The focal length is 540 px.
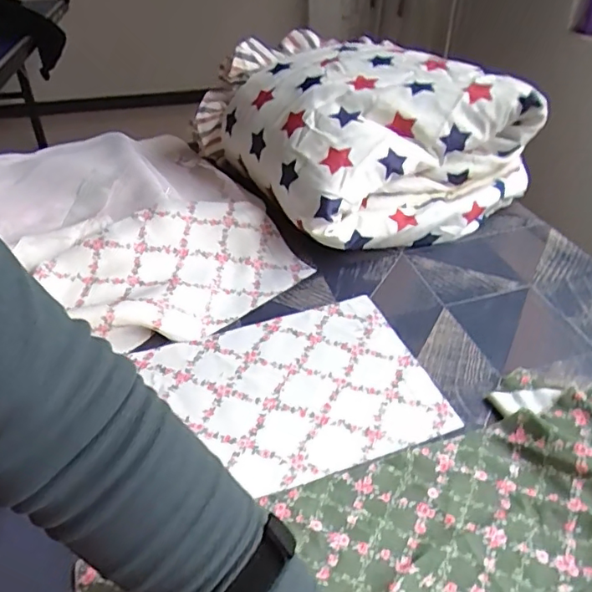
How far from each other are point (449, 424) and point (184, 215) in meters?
0.440

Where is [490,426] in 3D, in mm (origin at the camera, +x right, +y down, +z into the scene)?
(187, 125, 519)

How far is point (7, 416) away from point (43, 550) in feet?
0.892

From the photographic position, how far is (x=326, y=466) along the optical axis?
489 mm

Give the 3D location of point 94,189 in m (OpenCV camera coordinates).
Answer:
(-0.305, -0.162, 0.818)

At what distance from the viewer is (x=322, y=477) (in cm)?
48.2

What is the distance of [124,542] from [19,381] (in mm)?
100

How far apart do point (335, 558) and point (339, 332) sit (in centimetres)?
27.0

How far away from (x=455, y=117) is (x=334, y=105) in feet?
0.527

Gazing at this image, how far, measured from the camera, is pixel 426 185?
762 millimetres

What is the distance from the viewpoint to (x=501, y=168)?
798 mm

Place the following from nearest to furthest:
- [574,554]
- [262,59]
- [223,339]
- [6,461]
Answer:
[6,461], [574,554], [223,339], [262,59]

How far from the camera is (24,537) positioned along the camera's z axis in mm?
452

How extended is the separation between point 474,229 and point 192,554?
66.0 cm

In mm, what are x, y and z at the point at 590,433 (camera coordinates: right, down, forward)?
(267, 125, 488)

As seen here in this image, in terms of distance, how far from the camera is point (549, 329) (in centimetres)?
62.5

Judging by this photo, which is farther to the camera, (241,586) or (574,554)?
(574,554)

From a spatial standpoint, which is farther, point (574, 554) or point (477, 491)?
point (477, 491)

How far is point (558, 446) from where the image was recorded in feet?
1.557

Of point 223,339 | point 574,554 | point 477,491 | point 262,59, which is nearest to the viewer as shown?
point 574,554

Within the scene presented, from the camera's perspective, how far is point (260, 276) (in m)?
0.725

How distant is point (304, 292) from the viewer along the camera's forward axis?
70.0cm
